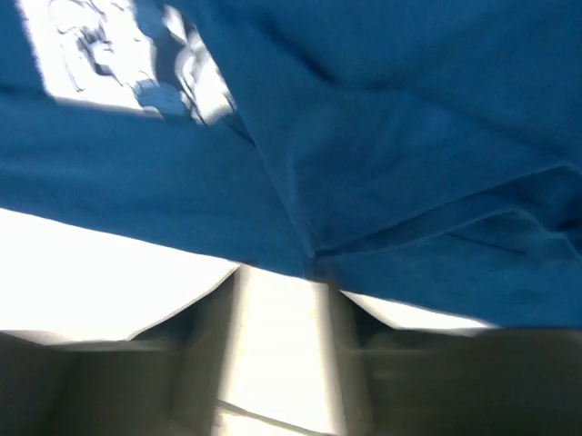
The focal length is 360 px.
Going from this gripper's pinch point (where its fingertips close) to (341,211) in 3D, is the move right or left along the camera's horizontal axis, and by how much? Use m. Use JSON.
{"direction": "right", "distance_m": 0.031}

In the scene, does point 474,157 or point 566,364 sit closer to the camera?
point 566,364

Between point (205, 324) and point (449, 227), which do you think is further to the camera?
point (449, 227)

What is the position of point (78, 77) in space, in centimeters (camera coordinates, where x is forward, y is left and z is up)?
(19.9, 12.0, 8.0)

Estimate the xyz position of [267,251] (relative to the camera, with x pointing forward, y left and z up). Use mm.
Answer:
(218, 15, -18)

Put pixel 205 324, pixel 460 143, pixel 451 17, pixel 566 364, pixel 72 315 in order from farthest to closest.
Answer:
pixel 72 315
pixel 460 143
pixel 451 17
pixel 205 324
pixel 566 364

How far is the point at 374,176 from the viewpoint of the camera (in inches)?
7.15

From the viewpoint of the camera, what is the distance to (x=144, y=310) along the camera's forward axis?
279 mm

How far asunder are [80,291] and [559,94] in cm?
33.5

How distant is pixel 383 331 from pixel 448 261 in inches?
5.22

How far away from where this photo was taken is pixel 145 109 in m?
0.20

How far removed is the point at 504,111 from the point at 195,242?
0.18 m

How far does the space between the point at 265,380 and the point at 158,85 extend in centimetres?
21.9

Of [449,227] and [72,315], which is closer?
[449,227]

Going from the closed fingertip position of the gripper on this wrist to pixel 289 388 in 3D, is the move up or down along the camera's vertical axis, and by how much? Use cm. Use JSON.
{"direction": "down", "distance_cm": 10.9}

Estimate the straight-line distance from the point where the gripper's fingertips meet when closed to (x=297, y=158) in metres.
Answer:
0.06

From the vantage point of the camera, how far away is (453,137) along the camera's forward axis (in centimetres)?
16.3

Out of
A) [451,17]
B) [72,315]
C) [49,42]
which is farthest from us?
[72,315]

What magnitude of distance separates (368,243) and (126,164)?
150 millimetres

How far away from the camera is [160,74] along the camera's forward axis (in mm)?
187

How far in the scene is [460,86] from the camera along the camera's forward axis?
0.15 m

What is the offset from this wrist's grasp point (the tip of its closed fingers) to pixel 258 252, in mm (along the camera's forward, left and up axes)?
(71, 16, 0)

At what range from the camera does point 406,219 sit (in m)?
0.19

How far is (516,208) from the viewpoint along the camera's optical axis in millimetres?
169

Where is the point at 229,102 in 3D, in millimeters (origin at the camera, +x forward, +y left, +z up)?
(184, 32, 61)

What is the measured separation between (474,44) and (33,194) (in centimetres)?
27.5

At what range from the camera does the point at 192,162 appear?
0.667 feet
